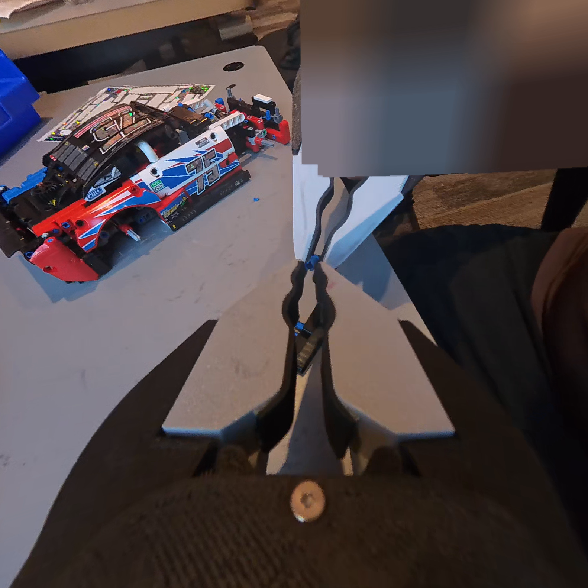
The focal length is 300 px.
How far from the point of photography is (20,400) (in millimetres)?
211

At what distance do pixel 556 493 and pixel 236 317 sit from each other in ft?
0.908

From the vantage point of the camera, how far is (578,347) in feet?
0.726

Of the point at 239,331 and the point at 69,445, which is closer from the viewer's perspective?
the point at 239,331

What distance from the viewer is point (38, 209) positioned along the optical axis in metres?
0.252

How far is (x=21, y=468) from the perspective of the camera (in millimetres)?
186

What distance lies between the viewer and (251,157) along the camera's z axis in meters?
0.337

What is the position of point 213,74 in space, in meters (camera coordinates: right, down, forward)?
(-0.127, -0.353, 0.486)

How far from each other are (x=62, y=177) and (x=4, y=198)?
62 mm

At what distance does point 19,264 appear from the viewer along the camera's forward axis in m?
0.291

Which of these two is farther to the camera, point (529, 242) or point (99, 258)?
point (529, 242)

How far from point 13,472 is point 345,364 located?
0.223 metres

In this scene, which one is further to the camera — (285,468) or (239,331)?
(285,468)

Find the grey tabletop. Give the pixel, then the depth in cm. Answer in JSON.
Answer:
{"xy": [70, 341], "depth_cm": 23.3}

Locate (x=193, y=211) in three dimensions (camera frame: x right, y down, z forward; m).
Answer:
(-0.093, -0.078, 0.287)

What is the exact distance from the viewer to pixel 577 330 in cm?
22.6

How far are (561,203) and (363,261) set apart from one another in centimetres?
37.2

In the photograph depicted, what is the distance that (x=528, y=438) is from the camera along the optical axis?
0.230m
